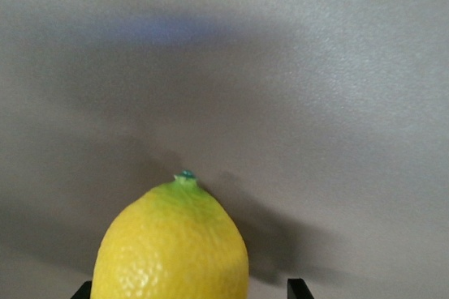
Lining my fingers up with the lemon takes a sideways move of 0.6 cm left.
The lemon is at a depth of 10.9 cm.
